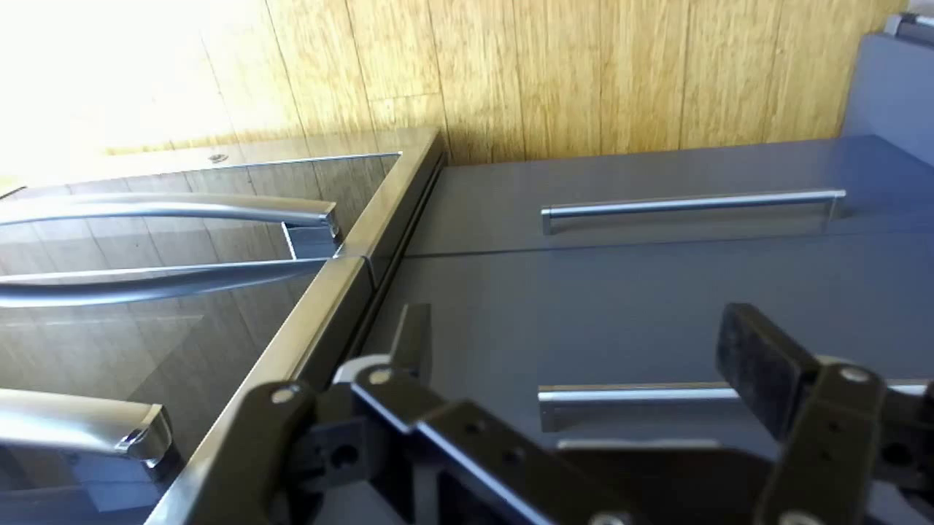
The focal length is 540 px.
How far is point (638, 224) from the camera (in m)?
0.664
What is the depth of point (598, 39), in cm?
83.8
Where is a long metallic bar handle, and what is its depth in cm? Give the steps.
Location: (73, 424)
Edge pixels: (82, 451), (88, 397)
Span in the image = √((88 - 82)² + (451 - 397)²) = 54 px
Actual span ≈ 3.3 cm
Distance = focal length × actual span / span in the image = 540 × 3.3 / 54 = 33.0 cm
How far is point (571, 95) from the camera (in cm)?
88.8
